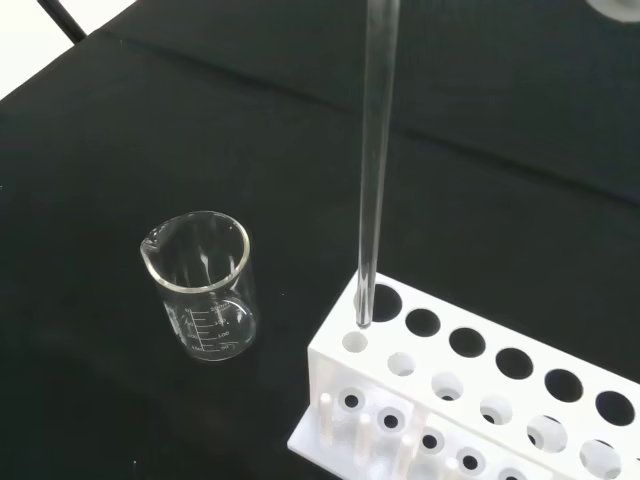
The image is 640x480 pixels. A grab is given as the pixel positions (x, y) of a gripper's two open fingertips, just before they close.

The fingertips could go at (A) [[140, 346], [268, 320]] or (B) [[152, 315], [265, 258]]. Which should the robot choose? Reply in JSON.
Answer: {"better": "B", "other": "slips"}

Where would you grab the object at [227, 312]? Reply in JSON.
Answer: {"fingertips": [[138, 292], [266, 258]]}

